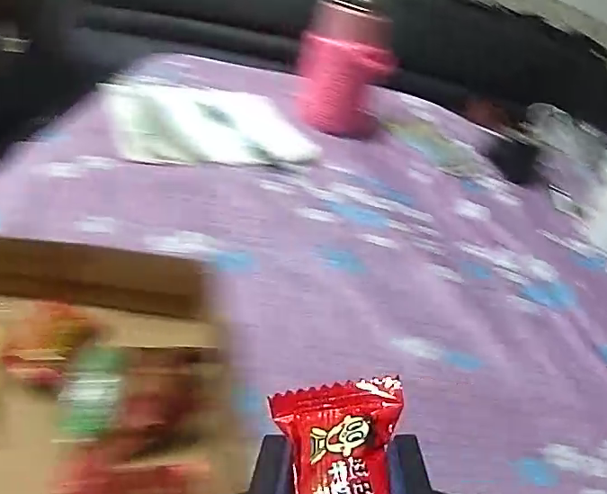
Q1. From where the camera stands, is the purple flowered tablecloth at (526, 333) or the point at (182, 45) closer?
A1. The purple flowered tablecloth at (526, 333).

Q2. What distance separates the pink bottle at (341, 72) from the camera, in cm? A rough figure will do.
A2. About 58cm.

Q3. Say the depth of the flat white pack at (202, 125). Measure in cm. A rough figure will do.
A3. About 55cm.

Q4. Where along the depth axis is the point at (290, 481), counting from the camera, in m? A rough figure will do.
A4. About 0.10m.

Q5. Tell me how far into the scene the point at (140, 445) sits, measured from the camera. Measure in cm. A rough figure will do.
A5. About 24cm.

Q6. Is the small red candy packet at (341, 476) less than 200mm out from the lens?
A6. Yep.

